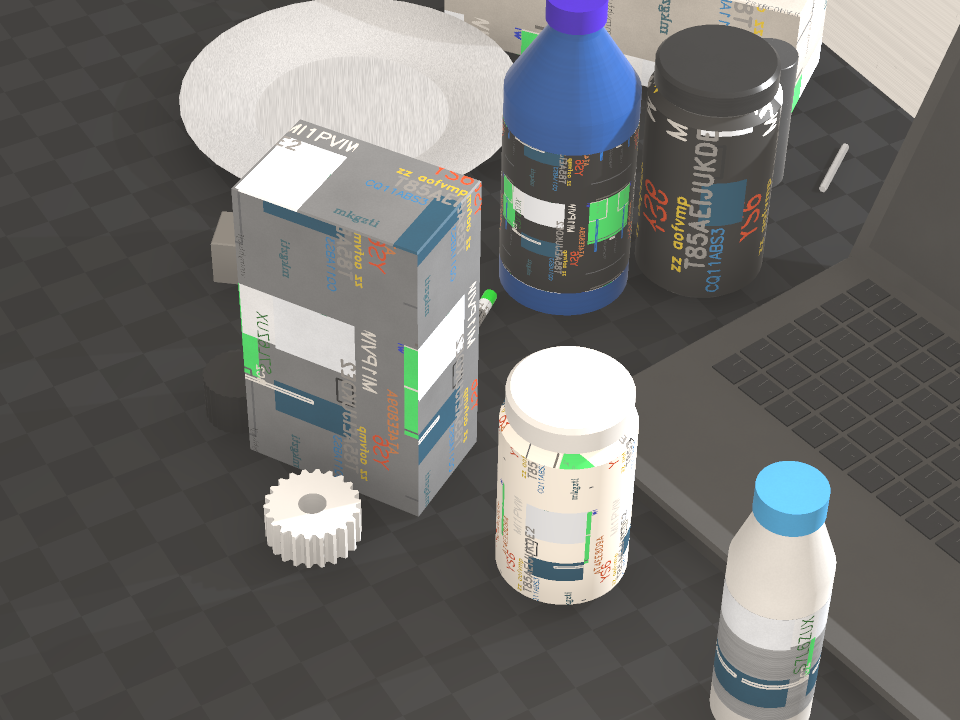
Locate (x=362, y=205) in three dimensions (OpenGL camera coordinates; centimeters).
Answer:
(-5.1, 6.7, -101.0)

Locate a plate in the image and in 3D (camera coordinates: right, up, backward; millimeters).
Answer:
(349,83), at (-76, 161, -1347)

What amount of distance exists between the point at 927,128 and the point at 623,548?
0.974 ft

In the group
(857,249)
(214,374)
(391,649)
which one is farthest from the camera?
(857,249)

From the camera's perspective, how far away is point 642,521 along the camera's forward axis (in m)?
1.097

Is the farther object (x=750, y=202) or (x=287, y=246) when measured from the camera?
(x=750, y=202)

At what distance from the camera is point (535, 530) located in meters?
1.021

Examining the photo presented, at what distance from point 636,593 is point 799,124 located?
14.88 inches

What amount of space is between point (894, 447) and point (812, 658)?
17.8 cm

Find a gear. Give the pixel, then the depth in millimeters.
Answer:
[313, 518], 1068 millimeters

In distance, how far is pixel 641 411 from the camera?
113.5cm

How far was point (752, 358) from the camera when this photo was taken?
1.163 metres

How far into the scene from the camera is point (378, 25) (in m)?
1.377

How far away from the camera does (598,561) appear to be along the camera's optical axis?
103.6 centimetres

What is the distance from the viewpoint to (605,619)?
105.1 centimetres

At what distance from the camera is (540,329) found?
1.197 m

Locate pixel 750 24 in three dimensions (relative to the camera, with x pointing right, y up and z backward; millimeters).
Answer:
(152, 188, -1298)

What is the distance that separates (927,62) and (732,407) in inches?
29.86

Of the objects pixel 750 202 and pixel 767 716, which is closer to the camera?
pixel 767 716
